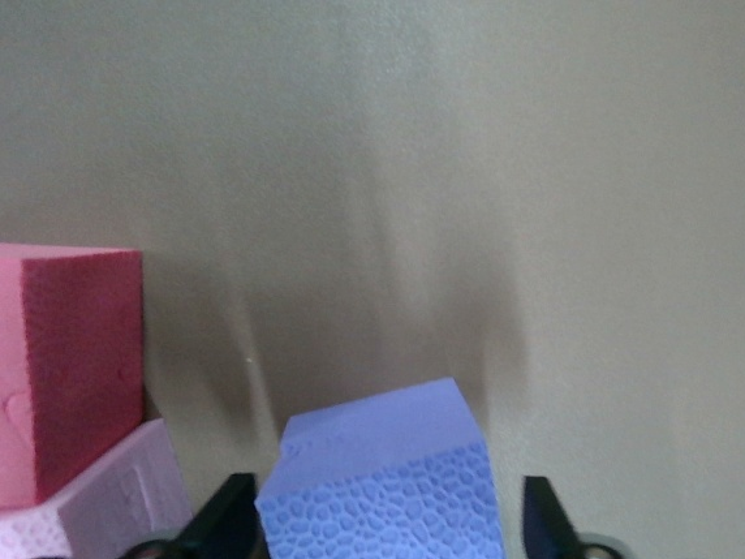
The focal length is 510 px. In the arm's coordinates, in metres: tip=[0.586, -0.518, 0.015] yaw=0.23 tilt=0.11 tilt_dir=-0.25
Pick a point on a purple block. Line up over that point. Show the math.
Purple block: pixel (384, 523)
Where the gripper would land: (389, 509)
Gap right in the picture ≈ -0.002 m
Gap up in the picture ≈ 0.018 m (as if seen from straight overhead; perspective puts the point's pixel below the landing spot)
Picture right, in the arm's axes = (cos(yaw), sin(yaw)) = (cos(0.23), sin(0.23)) = (0.974, 0.228)
Picture up, in the arm's axes = (-sin(yaw), cos(yaw)) = (-0.228, 0.974)
Move = gap right × picture right + gap up × picture up = -0.002 × (0.974, 0.228) + 0.018 × (-0.228, 0.974) = (-0.006, 0.017) m
Goal = tip + move = (0.586, -0.518) + (-0.006, 0.017) = (0.580, -0.501) m
Length of the move = √((-0.006)² + 0.017²) = 0.018 m
Already lined up (within 0.02 m)? 0.018 < 0.02, so yes
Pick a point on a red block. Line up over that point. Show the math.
Red block: pixel (65, 372)
Where the gripper would land: (389, 509)
Gap right in the picture ≈ -0.083 m
Gap up in the picture ≈ 0.054 m
Picture right, in the arm's axes = (cos(yaw), sin(yaw)) = (cos(0.23), sin(0.23)) = (0.974, 0.228)
Picture up, in the arm's axes = (-sin(yaw), cos(yaw)) = (-0.228, 0.974)
Move = gap right × picture right + gap up × picture up = -0.083 × (0.974, 0.228) + 0.054 × (-0.228, 0.974) = (-0.093, 0.034) m
Goal = tip + move = (0.586, -0.518) + (-0.093, 0.034) = (0.493, -0.484) m
Length of the move = √((-0.093)² + 0.034²) = 0.099 m
Already lined up (within 0.02 m)? 0.099 ≥ 0.02, so no
